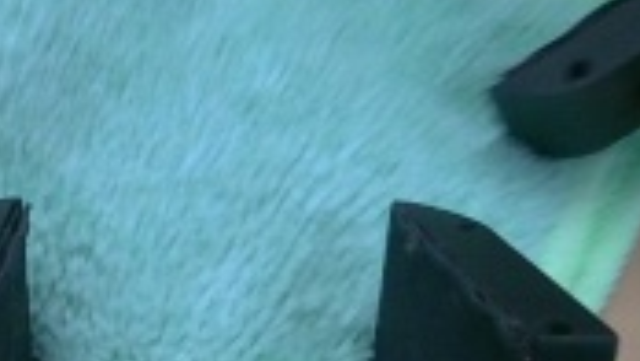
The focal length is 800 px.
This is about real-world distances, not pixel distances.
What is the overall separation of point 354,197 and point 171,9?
4.5cm

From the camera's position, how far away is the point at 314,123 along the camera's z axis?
0.12 meters

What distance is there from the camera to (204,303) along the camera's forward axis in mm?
99

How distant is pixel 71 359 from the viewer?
0.09 m

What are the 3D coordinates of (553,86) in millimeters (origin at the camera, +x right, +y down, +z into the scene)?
(32, -13, 124)

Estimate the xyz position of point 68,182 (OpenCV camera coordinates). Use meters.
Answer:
(-0.034, 0.000, 0.105)

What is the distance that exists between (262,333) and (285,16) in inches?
2.36

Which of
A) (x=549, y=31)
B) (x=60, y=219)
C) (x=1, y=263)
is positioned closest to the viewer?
(x=1, y=263)

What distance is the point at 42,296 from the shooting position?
0.10m

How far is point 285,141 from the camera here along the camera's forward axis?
0.389 ft

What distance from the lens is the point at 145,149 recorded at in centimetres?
11.2

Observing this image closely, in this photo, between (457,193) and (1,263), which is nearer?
(1,263)

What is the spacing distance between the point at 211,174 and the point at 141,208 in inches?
0.45

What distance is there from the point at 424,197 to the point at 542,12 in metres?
0.06

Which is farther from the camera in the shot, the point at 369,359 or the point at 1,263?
the point at 369,359

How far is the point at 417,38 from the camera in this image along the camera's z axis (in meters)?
0.14

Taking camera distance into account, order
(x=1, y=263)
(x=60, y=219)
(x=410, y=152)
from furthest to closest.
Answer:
(x=410, y=152) > (x=60, y=219) > (x=1, y=263)

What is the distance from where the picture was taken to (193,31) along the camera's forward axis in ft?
0.42

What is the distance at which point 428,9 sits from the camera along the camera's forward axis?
153 millimetres

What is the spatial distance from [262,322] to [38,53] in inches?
2.03

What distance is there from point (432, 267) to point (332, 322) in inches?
0.84

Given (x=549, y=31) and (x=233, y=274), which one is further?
(x=549, y=31)

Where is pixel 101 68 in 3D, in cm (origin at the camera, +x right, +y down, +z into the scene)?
(-3.3, -1.7, 11.8)
